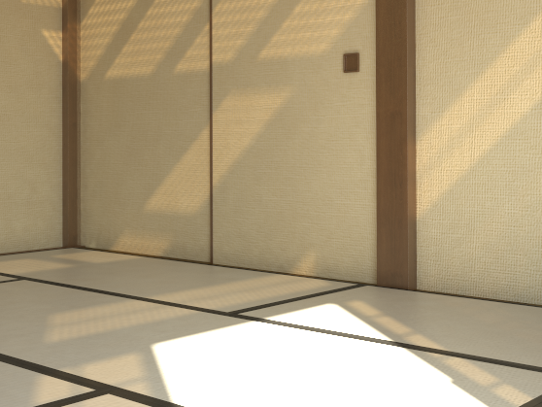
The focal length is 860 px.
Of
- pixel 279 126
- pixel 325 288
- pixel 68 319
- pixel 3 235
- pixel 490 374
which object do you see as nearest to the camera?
pixel 490 374

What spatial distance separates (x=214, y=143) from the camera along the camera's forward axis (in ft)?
17.1

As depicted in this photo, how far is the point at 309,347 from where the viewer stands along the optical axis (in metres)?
3.07

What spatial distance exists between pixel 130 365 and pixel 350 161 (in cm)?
203

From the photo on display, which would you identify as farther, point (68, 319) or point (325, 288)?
point (325, 288)

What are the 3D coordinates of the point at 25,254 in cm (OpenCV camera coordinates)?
(-160, 32, 575)

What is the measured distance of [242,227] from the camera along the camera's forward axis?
201 inches

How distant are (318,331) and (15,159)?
329 centimetres

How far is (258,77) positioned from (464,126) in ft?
4.54

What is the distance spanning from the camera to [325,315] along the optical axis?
363 cm

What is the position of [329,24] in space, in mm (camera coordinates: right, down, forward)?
(316, -962, 4573)

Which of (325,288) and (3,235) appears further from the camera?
(3,235)

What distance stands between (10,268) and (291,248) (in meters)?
1.64

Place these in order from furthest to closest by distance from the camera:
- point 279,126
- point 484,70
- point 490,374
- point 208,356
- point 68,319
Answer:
point 279,126 → point 484,70 → point 68,319 → point 208,356 → point 490,374

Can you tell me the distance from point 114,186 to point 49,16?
1.29m

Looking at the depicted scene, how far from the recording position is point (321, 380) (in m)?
2.65

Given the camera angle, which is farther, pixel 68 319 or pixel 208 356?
pixel 68 319

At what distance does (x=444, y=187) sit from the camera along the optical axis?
4.15 metres

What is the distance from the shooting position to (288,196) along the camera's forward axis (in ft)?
15.9

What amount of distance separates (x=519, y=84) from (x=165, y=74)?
248 centimetres

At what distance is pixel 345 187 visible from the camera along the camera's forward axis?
457 cm

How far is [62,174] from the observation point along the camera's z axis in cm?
616

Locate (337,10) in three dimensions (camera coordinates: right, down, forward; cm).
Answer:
(36, -103, 453)
